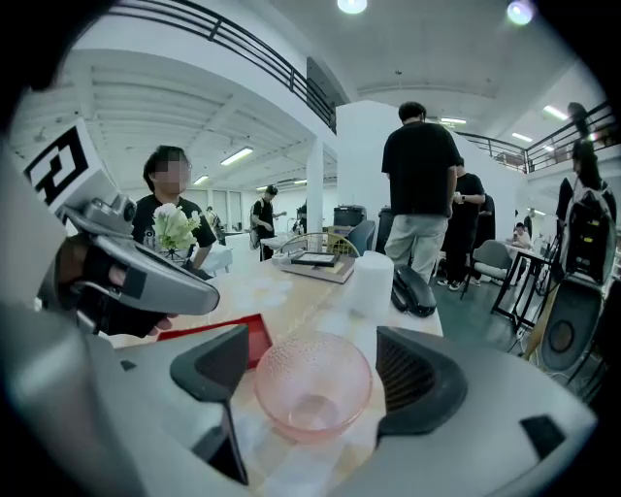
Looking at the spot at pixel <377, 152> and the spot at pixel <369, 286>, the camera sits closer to the spot at pixel <369, 286>.
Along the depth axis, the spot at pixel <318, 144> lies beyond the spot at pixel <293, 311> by 2.06m.
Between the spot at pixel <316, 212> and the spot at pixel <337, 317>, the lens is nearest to the spot at pixel <337, 317>.
